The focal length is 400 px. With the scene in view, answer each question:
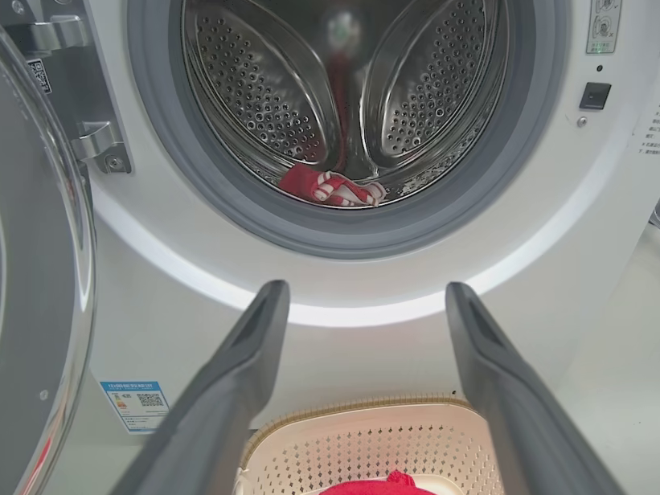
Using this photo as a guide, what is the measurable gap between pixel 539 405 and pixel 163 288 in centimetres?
36.6

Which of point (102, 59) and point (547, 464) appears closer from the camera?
point (547, 464)

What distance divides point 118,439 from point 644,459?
0.693 metres

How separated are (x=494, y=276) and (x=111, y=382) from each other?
425 mm

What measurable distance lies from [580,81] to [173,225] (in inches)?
14.08

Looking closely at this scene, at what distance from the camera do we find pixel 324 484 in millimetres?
454

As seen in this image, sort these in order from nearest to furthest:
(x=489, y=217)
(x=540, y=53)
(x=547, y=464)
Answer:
(x=547, y=464)
(x=540, y=53)
(x=489, y=217)

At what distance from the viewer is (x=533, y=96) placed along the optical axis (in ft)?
0.931

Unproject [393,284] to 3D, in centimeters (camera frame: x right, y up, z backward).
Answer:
(6.5, -3.9, -39.7)

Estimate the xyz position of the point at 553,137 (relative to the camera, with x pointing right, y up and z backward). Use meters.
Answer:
(0.187, 0.092, -0.305)

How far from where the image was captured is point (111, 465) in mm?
507

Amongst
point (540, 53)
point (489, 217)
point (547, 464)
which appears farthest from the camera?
point (489, 217)

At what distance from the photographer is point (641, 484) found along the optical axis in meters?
0.465

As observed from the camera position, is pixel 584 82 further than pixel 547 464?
Yes

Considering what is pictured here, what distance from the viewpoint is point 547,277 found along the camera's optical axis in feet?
1.213

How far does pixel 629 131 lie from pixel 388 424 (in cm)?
36.5

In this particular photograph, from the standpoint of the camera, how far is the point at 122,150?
0.315 meters

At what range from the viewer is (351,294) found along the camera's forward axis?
40.5 cm

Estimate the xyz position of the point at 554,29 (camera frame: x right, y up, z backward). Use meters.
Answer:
(0.159, 0.156, -0.254)

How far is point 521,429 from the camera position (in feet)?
0.193

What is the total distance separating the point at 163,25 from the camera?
0.267 m

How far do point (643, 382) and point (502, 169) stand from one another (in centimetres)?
53.9
